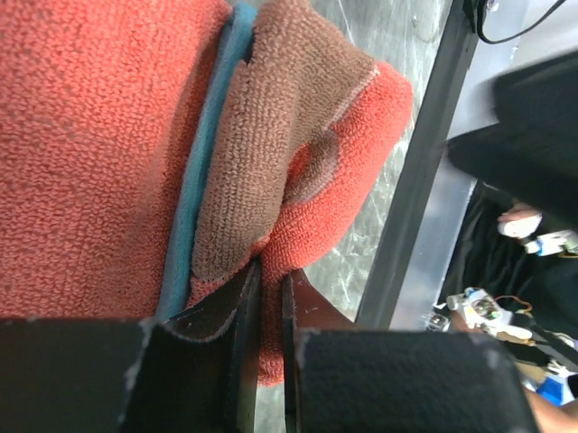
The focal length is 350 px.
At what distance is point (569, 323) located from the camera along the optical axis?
905 millimetres

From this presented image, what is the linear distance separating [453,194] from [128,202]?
0.566 metres

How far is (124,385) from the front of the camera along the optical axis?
30mm

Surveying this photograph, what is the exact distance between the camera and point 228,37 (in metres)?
0.103

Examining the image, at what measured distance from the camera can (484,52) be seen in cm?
45.3

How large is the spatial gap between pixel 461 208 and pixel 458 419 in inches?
29.28

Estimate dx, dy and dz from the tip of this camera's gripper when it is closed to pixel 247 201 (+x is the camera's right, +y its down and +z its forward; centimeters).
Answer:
(-0.6, -2.3, -4.4)

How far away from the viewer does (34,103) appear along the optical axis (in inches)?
2.83

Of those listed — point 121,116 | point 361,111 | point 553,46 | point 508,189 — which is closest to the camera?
point 121,116

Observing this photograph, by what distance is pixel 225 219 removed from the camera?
10.6 cm

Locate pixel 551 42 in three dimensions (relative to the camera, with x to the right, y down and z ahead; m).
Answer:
(0.545, -0.364, 0.724)

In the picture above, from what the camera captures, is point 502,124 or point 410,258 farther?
point 410,258

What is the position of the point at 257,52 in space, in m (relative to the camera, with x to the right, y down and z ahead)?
(-0.008, -0.047, 0.100)

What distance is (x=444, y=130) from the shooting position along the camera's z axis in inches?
15.25

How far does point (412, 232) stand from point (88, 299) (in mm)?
356

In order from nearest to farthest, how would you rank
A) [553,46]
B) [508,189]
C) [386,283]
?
[508,189], [386,283], [553,46]

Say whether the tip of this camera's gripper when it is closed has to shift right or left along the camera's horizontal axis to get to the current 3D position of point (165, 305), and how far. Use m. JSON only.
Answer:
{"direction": "left", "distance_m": 0.034}

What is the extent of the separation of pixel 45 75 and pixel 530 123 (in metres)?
0.119

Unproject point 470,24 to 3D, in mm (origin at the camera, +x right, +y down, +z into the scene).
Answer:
(187, -198, 357)

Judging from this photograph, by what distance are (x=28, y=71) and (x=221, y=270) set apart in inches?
2.76

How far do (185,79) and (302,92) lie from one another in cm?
3.4

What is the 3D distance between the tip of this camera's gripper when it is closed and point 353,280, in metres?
0.154

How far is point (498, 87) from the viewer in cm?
9.9

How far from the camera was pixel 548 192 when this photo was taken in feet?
0.430

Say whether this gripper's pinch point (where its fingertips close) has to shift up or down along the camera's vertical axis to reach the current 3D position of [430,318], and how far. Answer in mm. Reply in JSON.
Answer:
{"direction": "down", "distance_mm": 199}

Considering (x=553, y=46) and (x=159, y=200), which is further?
(x=553, y=46)

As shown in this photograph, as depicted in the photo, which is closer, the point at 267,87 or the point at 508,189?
the point at 267,87
